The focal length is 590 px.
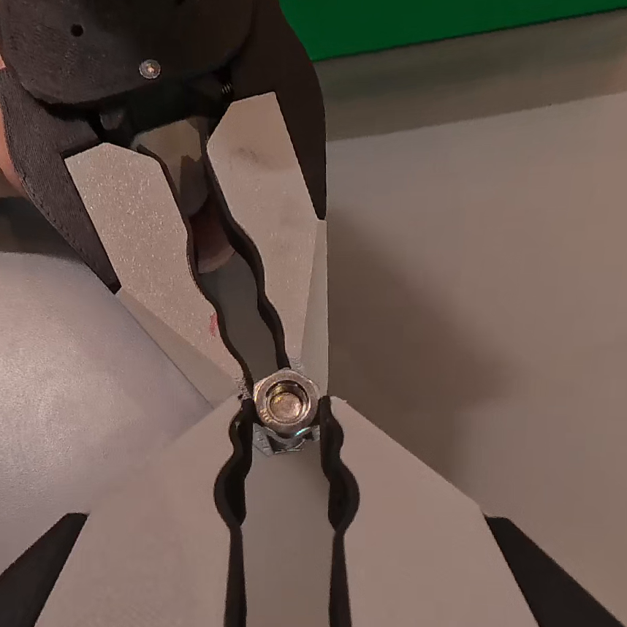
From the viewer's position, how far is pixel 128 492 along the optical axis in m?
0.094

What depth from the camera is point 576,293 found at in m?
0.311

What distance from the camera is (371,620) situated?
0.069 m

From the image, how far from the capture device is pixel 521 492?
0.264m

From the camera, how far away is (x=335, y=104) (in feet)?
1.175

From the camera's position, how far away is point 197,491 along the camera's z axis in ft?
0.310

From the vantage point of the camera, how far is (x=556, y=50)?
377 millimetres
